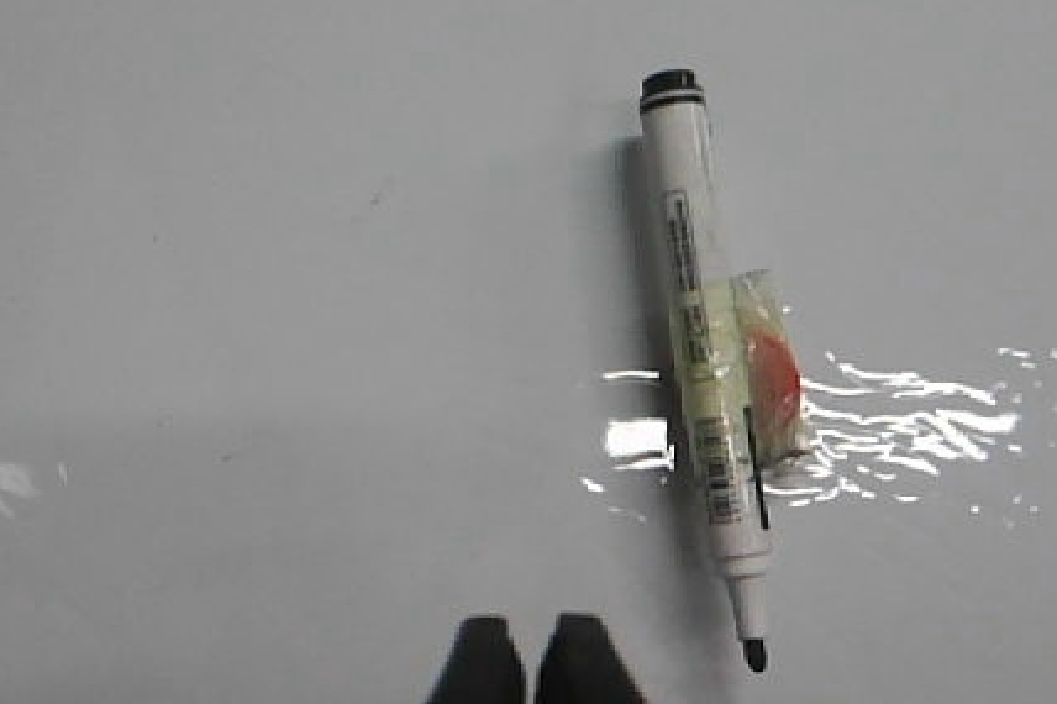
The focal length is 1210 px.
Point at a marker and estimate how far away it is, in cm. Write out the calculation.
Position in the image: (707, 334)
Edge pixels: (663, 73), (760, 671)
Span in pixels = √((760 - 663)² + (671 - 73)²) = 606 px
Physical span ≈ 13.6 cm
Distance from the camera = focal length × physical span / span in pixels = 1210 × 13.6 / 606 = 27.2 cm
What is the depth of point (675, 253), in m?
0.279
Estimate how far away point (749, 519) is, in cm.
27.0
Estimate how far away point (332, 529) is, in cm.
29.1
